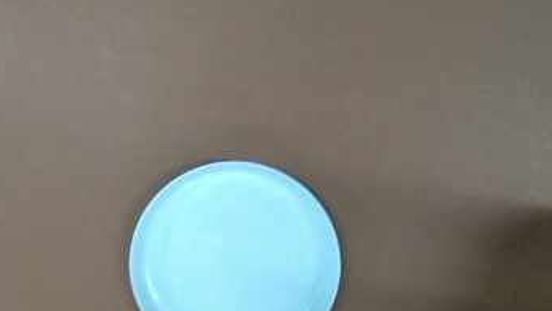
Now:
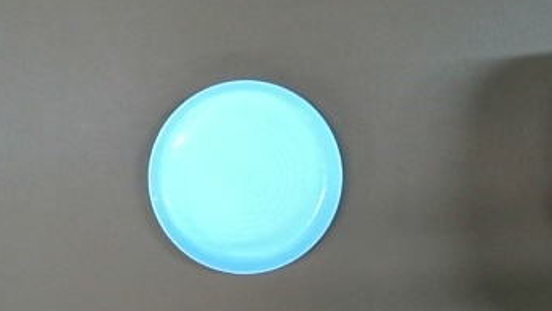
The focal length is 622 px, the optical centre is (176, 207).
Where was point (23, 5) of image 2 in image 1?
[41, 22]
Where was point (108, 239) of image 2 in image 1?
[76, 290]
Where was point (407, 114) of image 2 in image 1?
[423, 238]
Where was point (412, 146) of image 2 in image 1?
[419, 273]
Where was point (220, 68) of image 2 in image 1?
[236, 141]
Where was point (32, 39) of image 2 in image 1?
[43, 61]
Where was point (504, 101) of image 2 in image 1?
[531, 250]
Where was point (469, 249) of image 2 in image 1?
out of view
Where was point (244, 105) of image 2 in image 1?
[252, 187]
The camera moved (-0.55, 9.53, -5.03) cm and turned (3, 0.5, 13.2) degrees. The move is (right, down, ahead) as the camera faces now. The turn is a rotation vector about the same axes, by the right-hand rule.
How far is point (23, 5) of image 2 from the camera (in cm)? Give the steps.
In image 1: (41, 22)
Lens distortion: small
Without the rotation = (41, 22) rotated by (-3, -0.5, -13.2) degrees = (2, 92)
Parallax in y = 92 - 5 = 87 px
Pixels from centre = 92 - 207 = -115 px
Depth = (focal length * move down - pixels from centre * move ahead) / parallax = (622 * 9.53 - (-115) * (-5.03)) / 87 = (5927.66 - 578.45) / 87 = 5349.21 / 87 = 61.5 cm
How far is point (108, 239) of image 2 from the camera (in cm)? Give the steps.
In image 1: (76, 290)
Lens distortion: small
Without the rotation = (76, 290) rotated by (-3, -0.5, -13.2) degrees = (95, 345)
Parallax in y = 345 - 239 = 106 px
Pixels from centre = 345 - 207 = 138 px
Depth = (focal length * move down - pixels from centre * move ahead) / parallax = (622 * 9.53 - 138 * (-5.03)) / 106 = (5927.66 - (-694.14)) / 106 = 6621.8 / 106 = 62.5 cm
